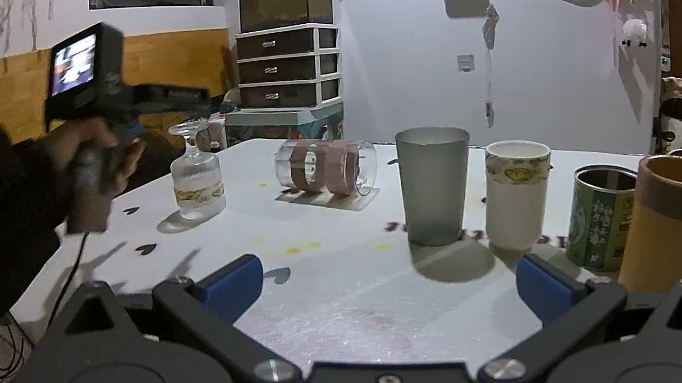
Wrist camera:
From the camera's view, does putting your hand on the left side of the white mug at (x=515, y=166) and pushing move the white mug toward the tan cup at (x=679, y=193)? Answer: yes
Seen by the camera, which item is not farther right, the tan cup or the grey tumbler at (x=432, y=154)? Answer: the grey tumbler
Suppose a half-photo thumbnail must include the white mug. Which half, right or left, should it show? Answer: right
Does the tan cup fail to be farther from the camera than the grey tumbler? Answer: yes
